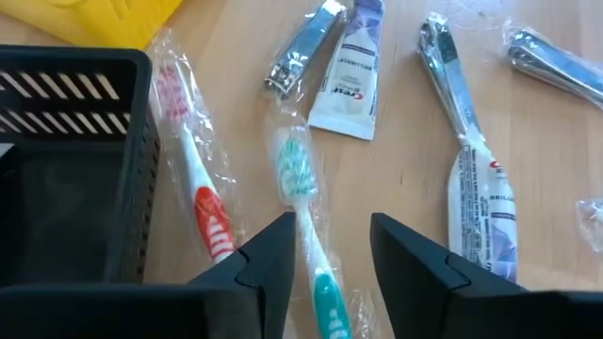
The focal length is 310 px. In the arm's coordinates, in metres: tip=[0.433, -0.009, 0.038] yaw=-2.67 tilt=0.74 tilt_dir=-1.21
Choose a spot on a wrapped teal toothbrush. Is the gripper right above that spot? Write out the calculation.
Wrapped teal toothbrush: pixel (303, 193)
Where the gripper would land: (318, 242)
Offset right in the picture ~ -0.008 m
Offset up in the picture ~ 0.022 m
Picture right, in the arm's axes = (cos(yaw), sin(yaw)) = (cos(-2.67), sin(-2.67)) = (-0.891, -0.454)
Picture up, in the arm's axes = (-sin(yaw), cos(yaw)) = (0.454, -0.891)
Move = offset right * picture right + offset up * picture up = -0.008 * (-0.891, -0.454) + 0.022 * (0.454, -0.891) = (0.017, -0.016) m
Target = tip + move = (0.433, -0.009) + (0.017, -0.016) = (0.450, -0.025) m
Length of the move = sqrt(0.017**2 + (-0.016)**2) = 0.023 m
Lined up (within 0.02 m)? 0.023 >= 0.02, so no
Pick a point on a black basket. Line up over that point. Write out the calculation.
Black basket: pixel (66, 160)
Where the gripper would land: (318, 242)
Offset right in the picture ~ -0.125 m
Offset up in the picture ~ 0.039 m
Picture right, in the arm's axes = (cos(yaw), sin(yaw)) = (cos(-2.67), sin(-2.67)) = (-0.891, -0.454)
Picture up, in the arm's axes = (-sin(yaw), cos(yaw)) = (0.454, -0.891)
Move = offset right * picture right + offset up * picture up = -0.125 * (-0.891, -0.454) + 0.039 * (0.454, -0.891) = (0.129, 0.022) m
Target = tip + move = (0.433, -0.009) + (0.129, 0.022) = (0.562, 0.013) m
Length of the move = sqrt(0.129**2 + 0.022**2) = 0.131 m
Lined up before moving (within 0.02 m)? 0.131 >= 0.02, so no
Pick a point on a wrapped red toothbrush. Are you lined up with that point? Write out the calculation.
Wrapped red toothbrush: pixel (196, 178)
Where the gripper would land: (318, 242)
Offset right in the picture ~ -0.059 m
Offset up in the picture ~ 0.029 m
Picture right, in the arm's axes = (cos(yaw), sin(yaw)) = (cos(-2.67), sin(-2.67)) = (-0.891, -0.454)
Picture up, in the arm's axes = (-sin(yaw), cos(yaw)) = (0.454, -0.891)
Move = offset right * picture right + offset up * picture up = -0.059 * (-0.891, -0.454) + 0.029 * (0.454, -0.891) = (0.066, 0.001) m
Target = tip + move = (0.433, -0.009) + (0.066, 0.001) = (0.499, -0.008) m
Length of the move = sqrt(0.066**2 + 0.001**2) = 0.066 m
Lined up (within 0.02 m)? 0.066 >= 0.02, so no
